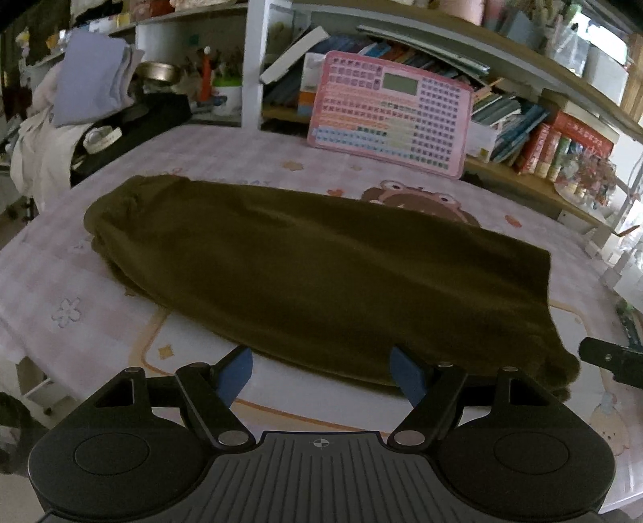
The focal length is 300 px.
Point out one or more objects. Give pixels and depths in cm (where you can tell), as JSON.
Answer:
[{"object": "pink checked tablecloth", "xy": [52, 290]}, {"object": "olive garment", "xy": [321, 265], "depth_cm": 26.8}, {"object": "pink keyboard toy", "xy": [390, 117], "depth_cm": 50.8}]

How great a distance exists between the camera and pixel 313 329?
8.92 inches

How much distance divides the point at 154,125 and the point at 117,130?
111 mm

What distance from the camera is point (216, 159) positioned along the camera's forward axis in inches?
18.03

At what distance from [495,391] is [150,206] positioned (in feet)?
1.012

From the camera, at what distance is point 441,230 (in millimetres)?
318

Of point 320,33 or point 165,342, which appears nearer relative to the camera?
point 165,342

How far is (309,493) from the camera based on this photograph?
44 millimetres

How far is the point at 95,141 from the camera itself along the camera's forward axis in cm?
43.0

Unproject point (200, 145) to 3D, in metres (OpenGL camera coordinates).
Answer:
(-0.234, 0.254, -0.505)

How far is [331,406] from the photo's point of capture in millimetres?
200

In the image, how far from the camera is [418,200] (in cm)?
44.1

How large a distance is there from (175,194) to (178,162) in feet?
0.693

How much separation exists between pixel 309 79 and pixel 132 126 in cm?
37.6

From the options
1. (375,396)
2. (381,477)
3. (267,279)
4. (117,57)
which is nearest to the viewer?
(381,477)

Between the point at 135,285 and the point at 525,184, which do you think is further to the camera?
the point at 525,184

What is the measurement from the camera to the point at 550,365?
8.29 inches

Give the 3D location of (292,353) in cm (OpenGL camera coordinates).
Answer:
(-2.2, -5.5, -21.5)
